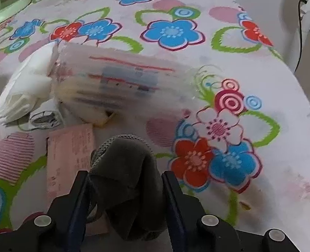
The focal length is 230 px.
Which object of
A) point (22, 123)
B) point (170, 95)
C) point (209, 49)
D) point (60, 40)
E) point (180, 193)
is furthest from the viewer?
point (60, 40)

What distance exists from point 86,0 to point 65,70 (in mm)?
346

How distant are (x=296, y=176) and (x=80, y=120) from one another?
0.597 ft

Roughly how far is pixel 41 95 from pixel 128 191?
0.132 meters

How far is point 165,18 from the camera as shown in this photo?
30.1 centimetres

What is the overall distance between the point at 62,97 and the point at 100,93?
42 millimetres

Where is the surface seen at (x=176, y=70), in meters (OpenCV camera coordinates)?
(0.017, -0.041, 0.163)

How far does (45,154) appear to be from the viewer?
0.172m

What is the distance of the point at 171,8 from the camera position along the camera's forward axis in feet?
1.062

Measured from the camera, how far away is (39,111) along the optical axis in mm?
179

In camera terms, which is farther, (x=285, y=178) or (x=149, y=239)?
(x=285, y=178)

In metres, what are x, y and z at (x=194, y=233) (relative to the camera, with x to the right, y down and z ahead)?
(0.015, 0.039, 0.076)

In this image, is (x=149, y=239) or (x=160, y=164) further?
(x=160, y=164)

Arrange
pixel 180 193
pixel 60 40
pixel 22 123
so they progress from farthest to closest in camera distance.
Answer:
pixel 60 40 > pixel 22 123 > pixel 180 193

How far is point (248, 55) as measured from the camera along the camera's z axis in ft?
0.756

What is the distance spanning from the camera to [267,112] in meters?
0.179

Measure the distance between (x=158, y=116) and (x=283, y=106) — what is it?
4.51 inches

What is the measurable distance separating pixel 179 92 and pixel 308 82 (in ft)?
3.288

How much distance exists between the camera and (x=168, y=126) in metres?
0.180

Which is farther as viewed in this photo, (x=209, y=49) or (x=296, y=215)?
(x=209, y=49)

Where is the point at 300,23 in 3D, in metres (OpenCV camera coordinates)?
(0.413, -0.272, 0.490)

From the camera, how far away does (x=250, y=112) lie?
0.592 ft

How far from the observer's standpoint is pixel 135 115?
190 mm
